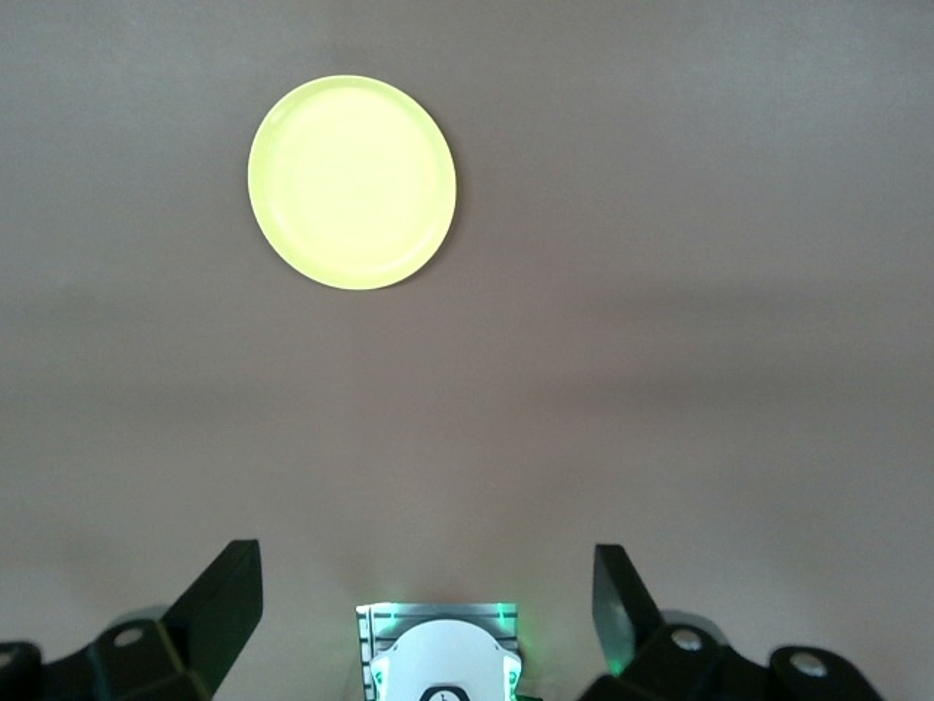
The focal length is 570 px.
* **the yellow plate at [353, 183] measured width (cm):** 18.6
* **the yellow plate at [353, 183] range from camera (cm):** 51.3
